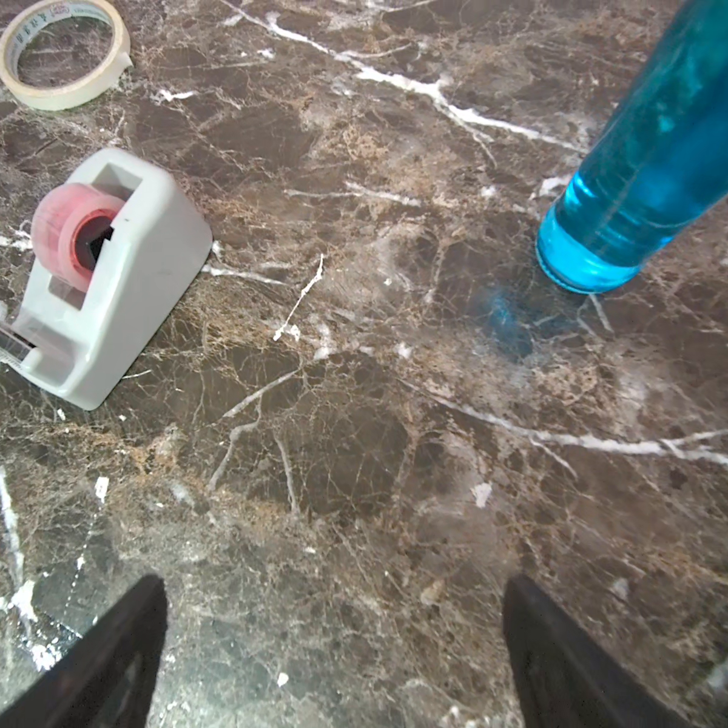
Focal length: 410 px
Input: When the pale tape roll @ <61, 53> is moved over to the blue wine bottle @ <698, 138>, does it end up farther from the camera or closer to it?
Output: closer
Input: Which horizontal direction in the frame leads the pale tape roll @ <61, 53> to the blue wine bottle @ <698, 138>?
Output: right
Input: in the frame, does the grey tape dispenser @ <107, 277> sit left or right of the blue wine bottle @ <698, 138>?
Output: left
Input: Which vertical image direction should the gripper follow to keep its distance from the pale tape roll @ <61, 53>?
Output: down
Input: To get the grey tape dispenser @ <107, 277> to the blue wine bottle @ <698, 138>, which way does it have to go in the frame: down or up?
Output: up
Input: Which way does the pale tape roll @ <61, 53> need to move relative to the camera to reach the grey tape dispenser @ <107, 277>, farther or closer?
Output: closer
